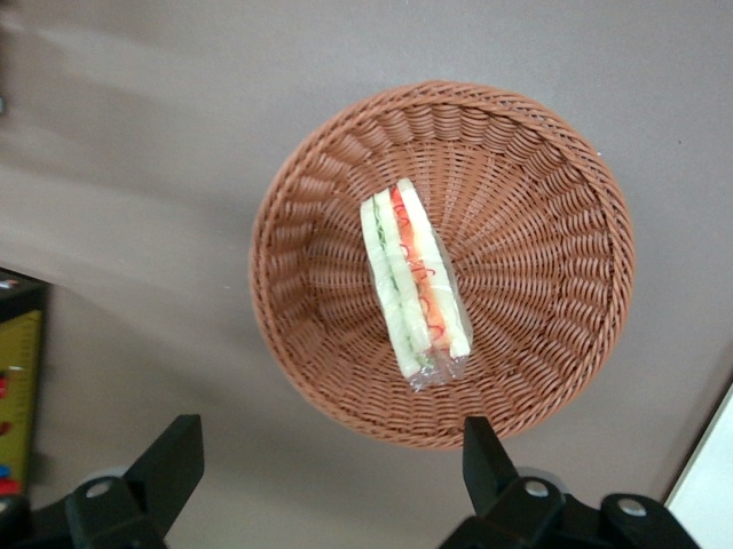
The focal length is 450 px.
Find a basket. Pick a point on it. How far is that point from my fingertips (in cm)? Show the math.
Where the fingertips would meet: pixel (336, 422), depth ≈ 16.3 cm
Basket: pixel (521, 257), depth ≈ 36.8 cm
Ahead = object depth − fingertip depth = 36.8 − 16.3 = 20.5 cm
Right of the fingertips ≈ 13.8 cm
Down from the fingertips ≈ -7.1 cm
Straight-line distance = √(ahead² + right² + down²) = √(20.5² + 13.8² + (-7.1)²) = 25.7 cm
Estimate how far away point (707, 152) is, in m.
0.352
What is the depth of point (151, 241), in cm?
41.2
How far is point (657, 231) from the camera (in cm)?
37.1
